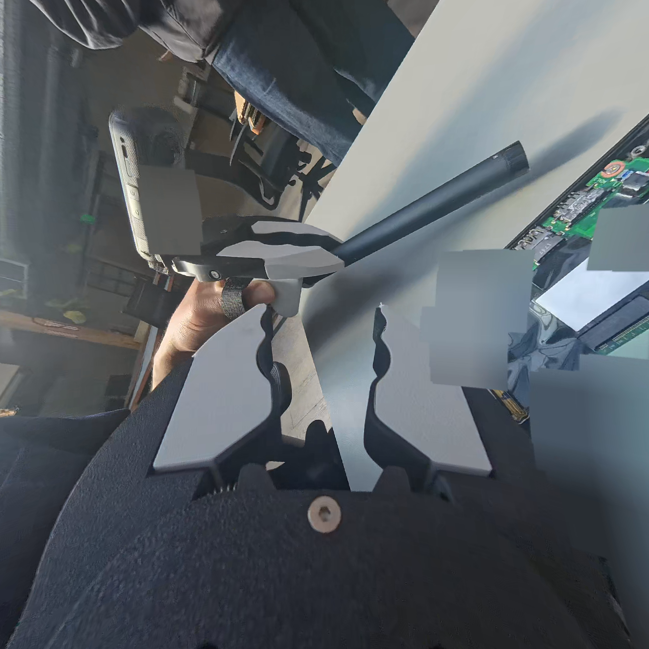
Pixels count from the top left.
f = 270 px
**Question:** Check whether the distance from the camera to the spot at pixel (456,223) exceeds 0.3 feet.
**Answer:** yep

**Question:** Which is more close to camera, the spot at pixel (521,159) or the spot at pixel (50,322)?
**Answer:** It looks like the spot at pixel (521,159) is nearer.

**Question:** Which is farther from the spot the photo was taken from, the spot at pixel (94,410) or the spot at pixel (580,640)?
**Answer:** The spot at pixel (94,410) lies farther out.

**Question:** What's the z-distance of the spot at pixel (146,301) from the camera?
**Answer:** 7.0 feet, roughly.

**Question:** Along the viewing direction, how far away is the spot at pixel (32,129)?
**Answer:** 10.9 feet from the camera.

